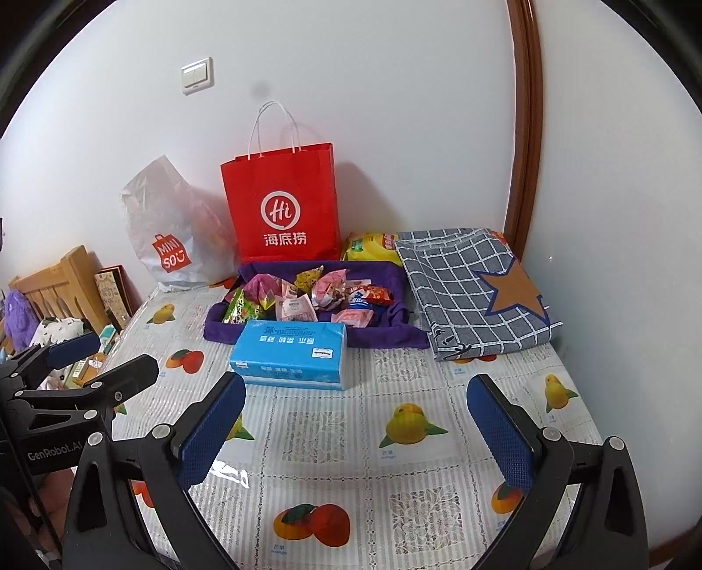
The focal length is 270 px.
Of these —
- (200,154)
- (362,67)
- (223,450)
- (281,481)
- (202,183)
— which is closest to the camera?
(281,481)

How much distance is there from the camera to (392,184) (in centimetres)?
60.6

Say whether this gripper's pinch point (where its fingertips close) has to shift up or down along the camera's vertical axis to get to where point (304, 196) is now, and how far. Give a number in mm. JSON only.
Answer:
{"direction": "up", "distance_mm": 236}

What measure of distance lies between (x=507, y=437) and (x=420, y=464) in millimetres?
243

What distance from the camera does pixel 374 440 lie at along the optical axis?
297mm

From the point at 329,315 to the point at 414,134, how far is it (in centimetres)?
45.2

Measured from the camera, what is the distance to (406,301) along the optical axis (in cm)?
51.7

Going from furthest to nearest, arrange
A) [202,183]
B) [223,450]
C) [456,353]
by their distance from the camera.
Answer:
[202,183] → [456,353] → [223,450]

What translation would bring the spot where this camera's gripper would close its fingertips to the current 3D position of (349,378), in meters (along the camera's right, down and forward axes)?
(-0.012, 0.078, 0.249)

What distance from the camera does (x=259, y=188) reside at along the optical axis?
0.48 m

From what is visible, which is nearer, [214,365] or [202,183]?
[214,365]

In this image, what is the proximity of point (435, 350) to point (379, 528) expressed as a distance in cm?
27.0

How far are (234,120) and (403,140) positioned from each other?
1.323 feet

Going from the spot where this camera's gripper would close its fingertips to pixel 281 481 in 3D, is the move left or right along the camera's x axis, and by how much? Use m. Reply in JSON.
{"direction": "left", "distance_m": 0.088}

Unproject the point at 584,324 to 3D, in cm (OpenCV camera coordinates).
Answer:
(47.8, 5.4, 41.4)

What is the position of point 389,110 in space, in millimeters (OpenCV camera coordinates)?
(75, -424, 499)

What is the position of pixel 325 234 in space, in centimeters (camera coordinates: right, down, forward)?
(-6.3, -13.2, 54.5)

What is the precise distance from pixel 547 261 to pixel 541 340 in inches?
10.56

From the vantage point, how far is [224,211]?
2.046 feet

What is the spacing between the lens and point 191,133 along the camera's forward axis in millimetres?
489

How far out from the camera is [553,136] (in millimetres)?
412

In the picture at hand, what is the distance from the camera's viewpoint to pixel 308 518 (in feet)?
0.71

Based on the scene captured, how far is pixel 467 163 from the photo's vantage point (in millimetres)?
570

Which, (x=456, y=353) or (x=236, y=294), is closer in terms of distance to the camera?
(x=456, y=353)

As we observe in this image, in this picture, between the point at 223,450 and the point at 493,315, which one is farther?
the point at 493,315

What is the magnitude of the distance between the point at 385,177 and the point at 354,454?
22.47 inches

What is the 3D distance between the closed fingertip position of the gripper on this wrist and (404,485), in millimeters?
217
